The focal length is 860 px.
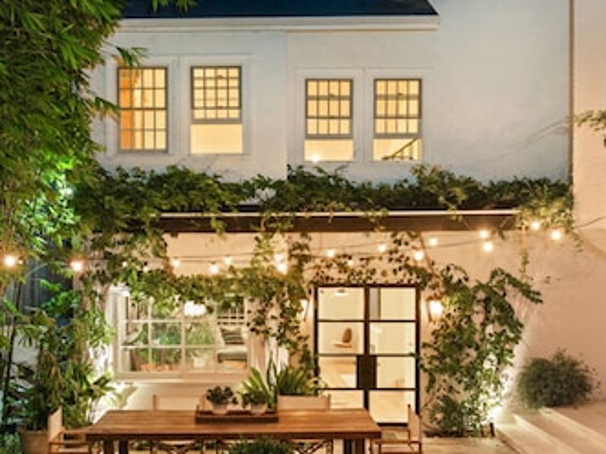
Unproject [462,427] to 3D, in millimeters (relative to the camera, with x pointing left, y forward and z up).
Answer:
(-2018, 10947, -2545)

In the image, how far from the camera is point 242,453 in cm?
635

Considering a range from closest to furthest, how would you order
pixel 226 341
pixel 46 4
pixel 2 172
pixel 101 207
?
pixel 46 4, pixel 2 172, pixel 101 207, pixel 226 341

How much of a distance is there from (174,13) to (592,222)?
5541mm

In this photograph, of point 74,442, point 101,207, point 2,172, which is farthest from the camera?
point 101,207

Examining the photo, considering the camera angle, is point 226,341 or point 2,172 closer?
point 2,172

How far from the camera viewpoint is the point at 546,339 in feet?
36.6

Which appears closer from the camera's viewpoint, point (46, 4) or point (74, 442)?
point (46, 4)

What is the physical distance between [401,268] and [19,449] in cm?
512

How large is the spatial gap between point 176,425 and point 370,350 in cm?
450

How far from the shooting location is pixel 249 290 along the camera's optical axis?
10943 mm

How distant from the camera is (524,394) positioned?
11.0 m

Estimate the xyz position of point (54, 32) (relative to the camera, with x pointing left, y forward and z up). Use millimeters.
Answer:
(1646, 5697, 1287)

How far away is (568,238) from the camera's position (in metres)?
11.1

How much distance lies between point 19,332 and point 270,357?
3312 millimetres

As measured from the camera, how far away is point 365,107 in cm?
1079

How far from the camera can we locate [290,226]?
10340 millimetres

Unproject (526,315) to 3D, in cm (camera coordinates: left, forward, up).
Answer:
(-288, 1122, -115)

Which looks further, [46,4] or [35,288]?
[35,288]

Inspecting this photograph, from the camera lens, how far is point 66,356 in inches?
384

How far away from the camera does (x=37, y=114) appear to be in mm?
6297

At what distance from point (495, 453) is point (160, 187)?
4.98 metres

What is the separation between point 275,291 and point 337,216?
1.30 m
